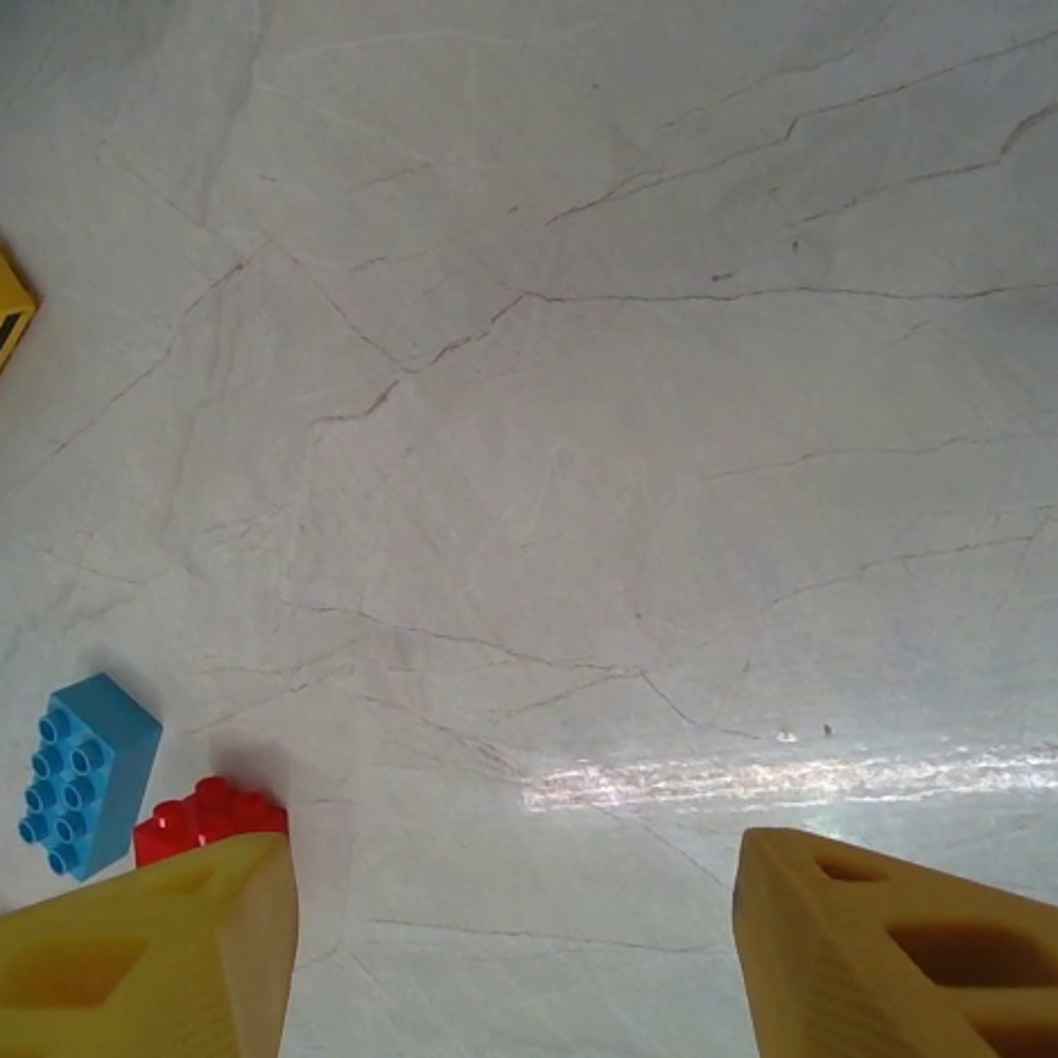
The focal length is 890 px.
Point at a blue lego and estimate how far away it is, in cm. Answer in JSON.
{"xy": [93, 756], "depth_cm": 27.2}
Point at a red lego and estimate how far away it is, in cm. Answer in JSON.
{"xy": [220, 812], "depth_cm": 25.8}
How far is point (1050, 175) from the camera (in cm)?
14.1
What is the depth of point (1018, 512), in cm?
15.4
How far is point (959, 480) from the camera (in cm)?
15.7
